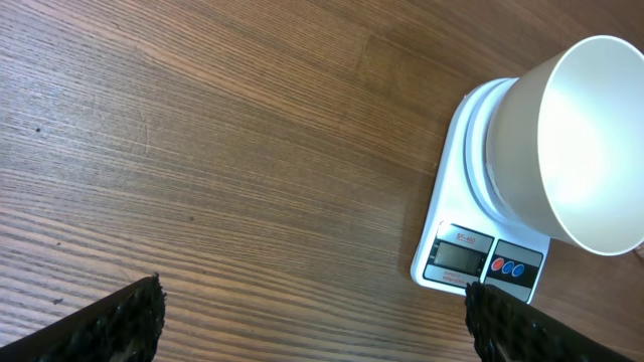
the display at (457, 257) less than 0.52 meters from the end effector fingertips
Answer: Yes
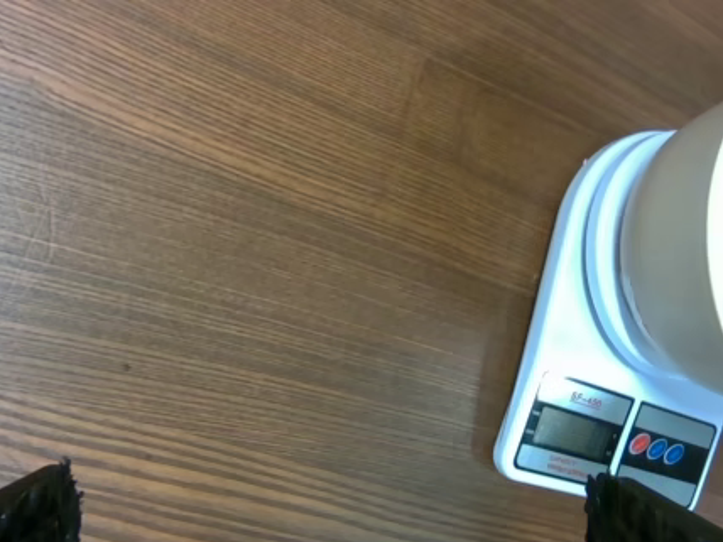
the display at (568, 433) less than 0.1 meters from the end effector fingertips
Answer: No
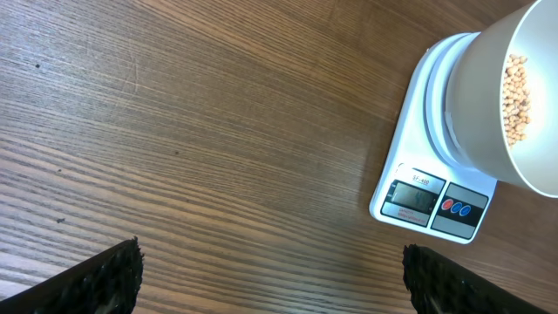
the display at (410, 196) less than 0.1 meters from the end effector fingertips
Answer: No
